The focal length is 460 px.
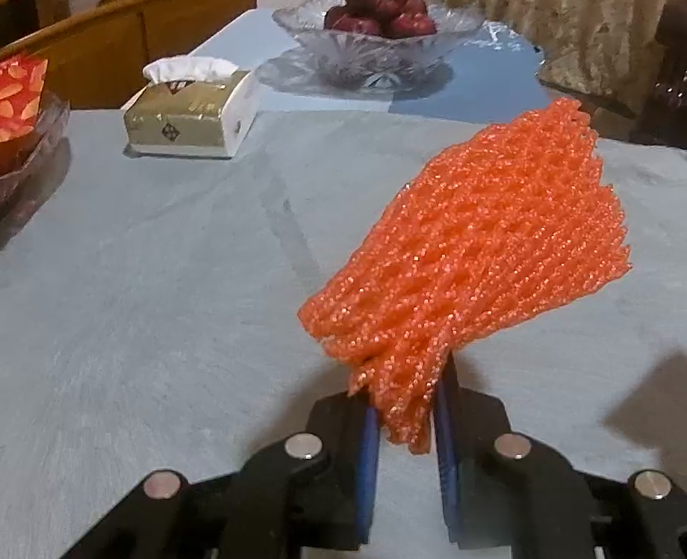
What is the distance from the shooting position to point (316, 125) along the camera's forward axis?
17.73 inches

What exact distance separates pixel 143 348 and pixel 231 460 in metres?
0.10

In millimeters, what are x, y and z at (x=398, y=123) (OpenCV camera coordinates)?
(53, -156, 441)

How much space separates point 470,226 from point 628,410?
190mm

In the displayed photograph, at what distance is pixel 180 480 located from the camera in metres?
0.07

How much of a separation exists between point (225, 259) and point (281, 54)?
18.42 inches

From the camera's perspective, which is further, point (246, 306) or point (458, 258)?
point (246, 306)

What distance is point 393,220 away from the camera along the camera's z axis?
116 millimetres

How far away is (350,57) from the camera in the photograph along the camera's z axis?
494 millimetres

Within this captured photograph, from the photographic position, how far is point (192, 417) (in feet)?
0.77

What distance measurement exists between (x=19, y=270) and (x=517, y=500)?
400 mm

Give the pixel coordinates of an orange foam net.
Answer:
[471, 252]

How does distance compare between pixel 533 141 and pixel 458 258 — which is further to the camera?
pixel 533 141

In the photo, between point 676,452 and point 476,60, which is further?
point 476,60

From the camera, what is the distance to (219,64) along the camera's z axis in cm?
39.9

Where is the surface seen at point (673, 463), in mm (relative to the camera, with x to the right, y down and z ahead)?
(177, 108, 192)

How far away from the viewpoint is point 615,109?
1.72 meters

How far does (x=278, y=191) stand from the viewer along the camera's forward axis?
0.38 m
